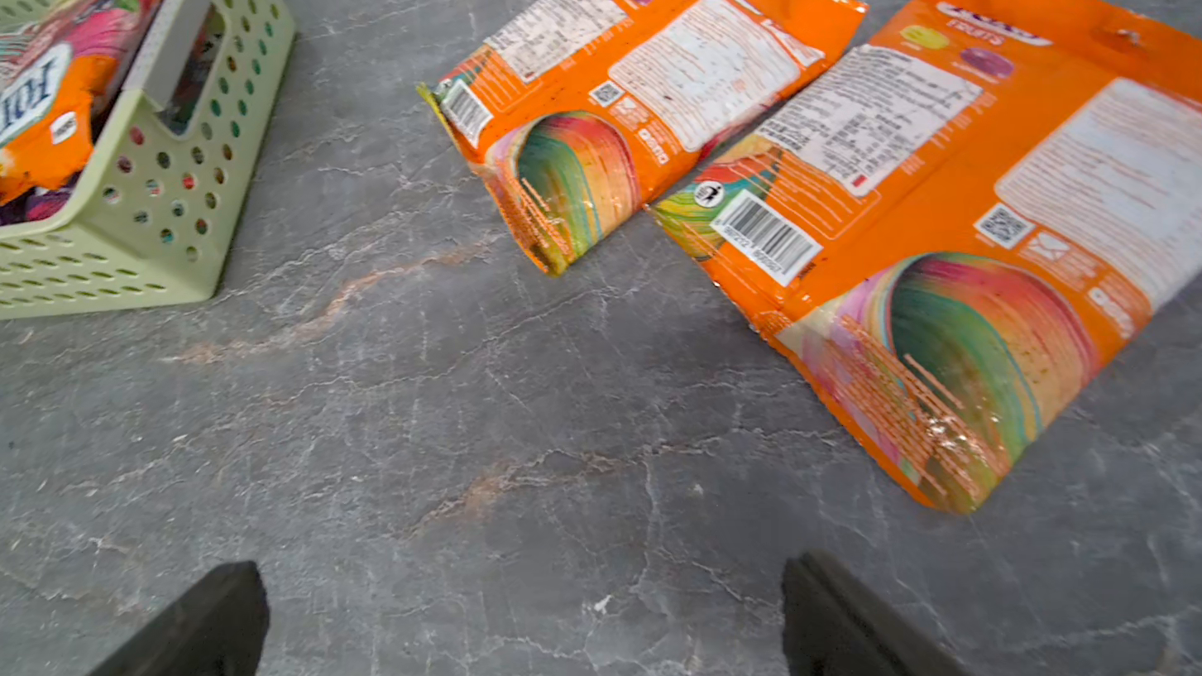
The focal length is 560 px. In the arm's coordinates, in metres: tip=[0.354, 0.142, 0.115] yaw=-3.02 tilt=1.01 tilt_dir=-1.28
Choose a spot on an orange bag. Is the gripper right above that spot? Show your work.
Orange bag: pixel (666, 64)
Spot straight below the gripper: (608, 618)
Error right in the image ≈ 0.044 m
Error up in the image ≈ 0.205 m
Image right, in the arm's axes = (cos(yaw), sin(yaw)) = (cos(-3.02), sin(-3.02)) = (-0.993, -0.121)
Image up, in the arm's axes = (-sin(yaw), cos(yaw)) = (0.121, -0.993)
Move = error right · image right + error up · image up = 0.044 · (-0.993, -0.121) + 0.205 · (0.121, -0.993) = (-0.019, -0.209) m
Target = tip + move = (0.354, 0.142) + (-0.019, -0.209) = (0.335, -0.067) m
Length of the move = √((-0.019)² + (-0.209)²) = 0.210 m
Lined up (within 0.02 m)? 0.210 ≥ 0.02, so no
